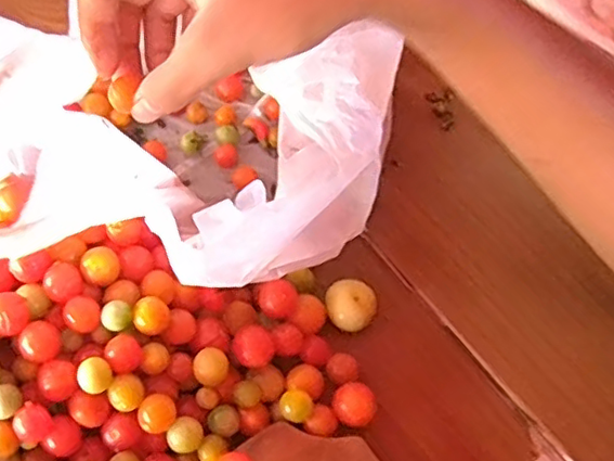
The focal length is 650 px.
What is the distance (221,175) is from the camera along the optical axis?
40.0 cm

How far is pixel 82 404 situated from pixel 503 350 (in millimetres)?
218

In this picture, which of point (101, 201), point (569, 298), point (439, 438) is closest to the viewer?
point (101, 201)

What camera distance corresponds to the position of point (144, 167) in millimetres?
330

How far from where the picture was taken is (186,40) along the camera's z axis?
252mm

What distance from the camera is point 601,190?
0.293m

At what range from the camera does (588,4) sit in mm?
483

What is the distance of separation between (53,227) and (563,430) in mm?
266

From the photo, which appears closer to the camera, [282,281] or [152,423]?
[152,423]

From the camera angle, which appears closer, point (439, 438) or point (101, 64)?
point (101, 64)

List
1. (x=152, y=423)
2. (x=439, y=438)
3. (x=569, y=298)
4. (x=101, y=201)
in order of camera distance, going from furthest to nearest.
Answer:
(x=569, y=298) → (x=439, y=438) → (x=152, y=423) → (x=101, y=201)

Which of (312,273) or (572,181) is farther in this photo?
(312,273)

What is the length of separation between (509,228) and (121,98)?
0.229 metres

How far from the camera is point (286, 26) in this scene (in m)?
0.245

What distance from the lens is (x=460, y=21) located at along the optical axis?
247mm

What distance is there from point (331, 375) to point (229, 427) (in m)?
0.061

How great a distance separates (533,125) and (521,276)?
12.3 cm

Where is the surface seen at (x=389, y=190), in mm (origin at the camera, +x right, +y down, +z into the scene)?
(46, -24, 405)

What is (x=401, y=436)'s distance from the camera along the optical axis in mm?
333

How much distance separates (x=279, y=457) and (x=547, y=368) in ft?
0.485

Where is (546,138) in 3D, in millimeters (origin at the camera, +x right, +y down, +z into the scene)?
(94, -37, 282)

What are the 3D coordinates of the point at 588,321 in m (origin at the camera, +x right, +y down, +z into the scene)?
(0.145, 0.049, 0.369)

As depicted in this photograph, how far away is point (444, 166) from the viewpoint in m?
0.407
